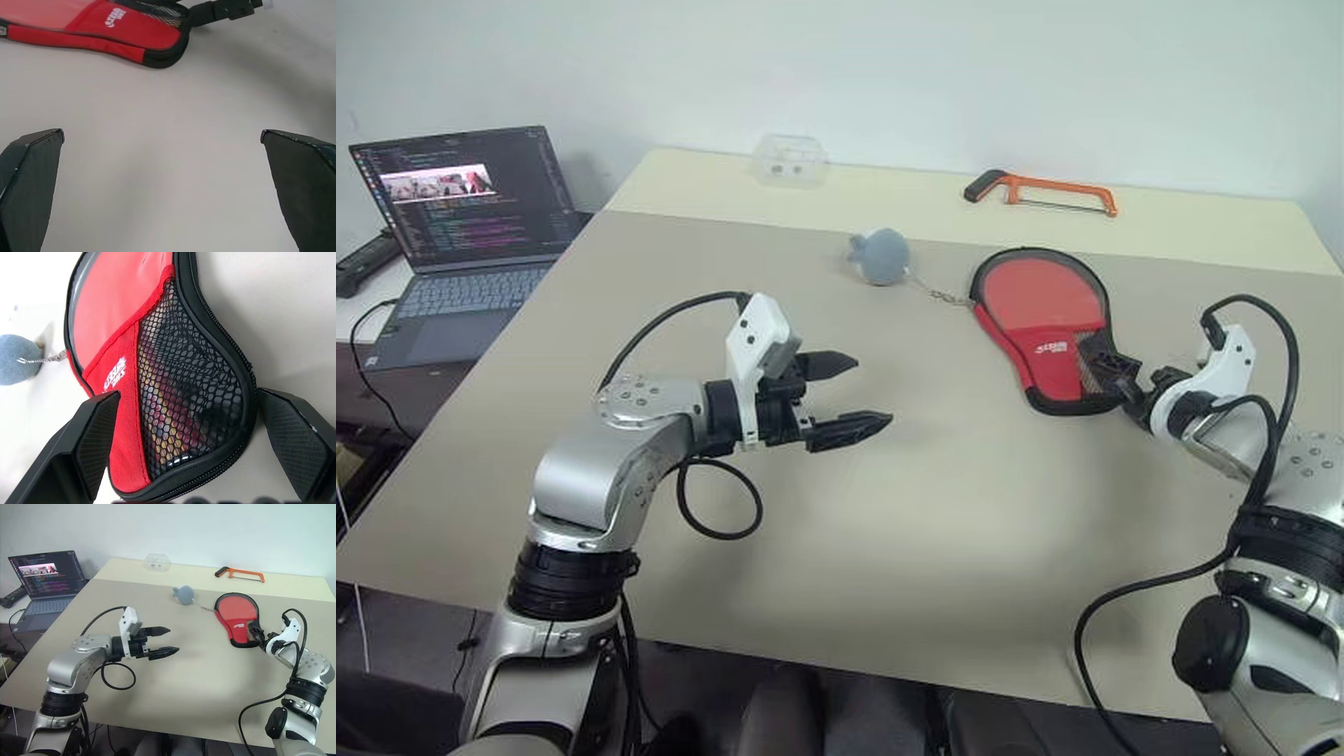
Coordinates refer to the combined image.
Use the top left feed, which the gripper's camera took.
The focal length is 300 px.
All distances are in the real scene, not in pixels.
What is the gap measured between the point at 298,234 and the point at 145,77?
0.759 feet

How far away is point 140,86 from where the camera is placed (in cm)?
28.7

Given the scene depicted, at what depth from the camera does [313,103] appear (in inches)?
12.53

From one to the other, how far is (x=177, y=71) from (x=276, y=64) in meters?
0.12

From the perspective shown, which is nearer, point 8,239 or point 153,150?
point 8,239

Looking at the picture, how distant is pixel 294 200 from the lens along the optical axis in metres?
0.09

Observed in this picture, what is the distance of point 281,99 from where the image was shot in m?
0.31

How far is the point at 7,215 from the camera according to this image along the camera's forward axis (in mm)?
59

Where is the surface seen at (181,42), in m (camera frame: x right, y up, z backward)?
(0.013, 0.087, -0.315)

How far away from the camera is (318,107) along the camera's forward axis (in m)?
0.32

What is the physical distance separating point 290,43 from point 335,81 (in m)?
0.07

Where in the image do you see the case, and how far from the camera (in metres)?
(69, 13), 0.321 metres

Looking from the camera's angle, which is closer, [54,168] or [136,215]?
[54,168]

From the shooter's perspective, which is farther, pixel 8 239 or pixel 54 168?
pixel 54 168

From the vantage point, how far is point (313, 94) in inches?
12.96

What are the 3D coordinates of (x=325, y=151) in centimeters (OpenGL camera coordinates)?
(3.8, -0.6, -7.8)

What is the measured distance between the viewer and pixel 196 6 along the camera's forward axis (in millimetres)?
341

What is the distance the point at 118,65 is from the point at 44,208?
23.7 centimetres
